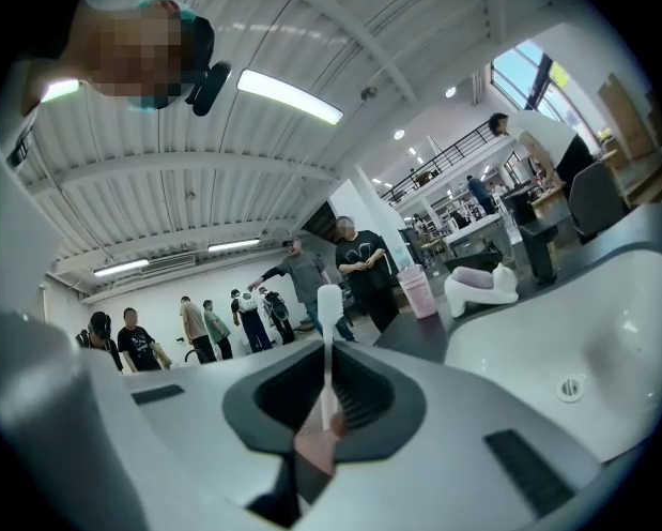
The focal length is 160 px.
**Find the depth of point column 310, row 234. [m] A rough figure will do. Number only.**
4.72

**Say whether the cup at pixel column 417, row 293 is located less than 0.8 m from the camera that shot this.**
Yep

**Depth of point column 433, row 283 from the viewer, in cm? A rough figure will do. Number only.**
222

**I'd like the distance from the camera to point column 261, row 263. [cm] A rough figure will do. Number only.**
436

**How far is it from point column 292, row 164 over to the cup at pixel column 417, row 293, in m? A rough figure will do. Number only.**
2.59

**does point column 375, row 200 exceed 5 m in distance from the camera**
Nope

